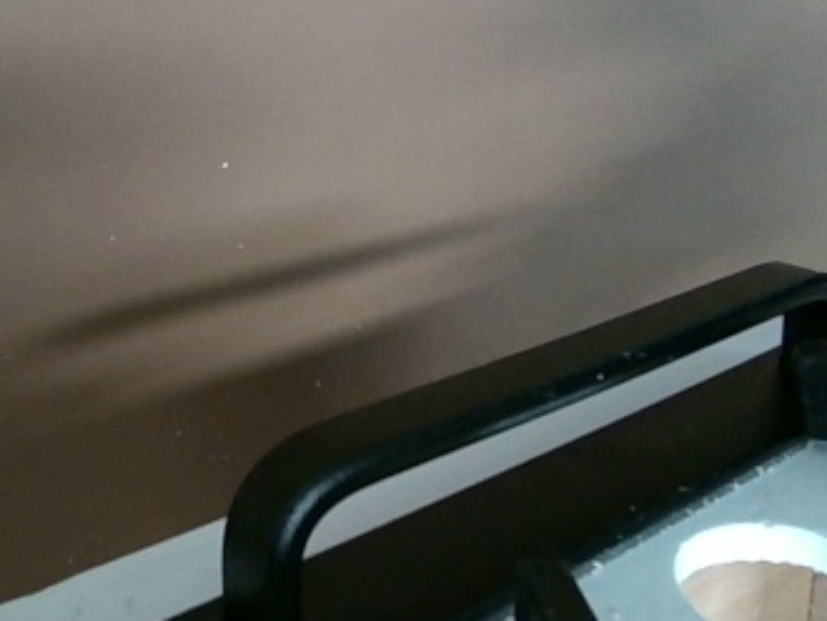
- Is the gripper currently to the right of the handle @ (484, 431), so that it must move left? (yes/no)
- no
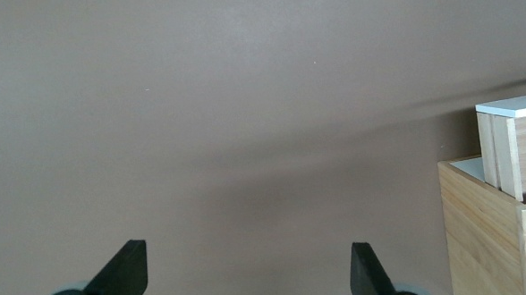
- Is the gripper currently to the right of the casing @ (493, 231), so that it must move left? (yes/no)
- no
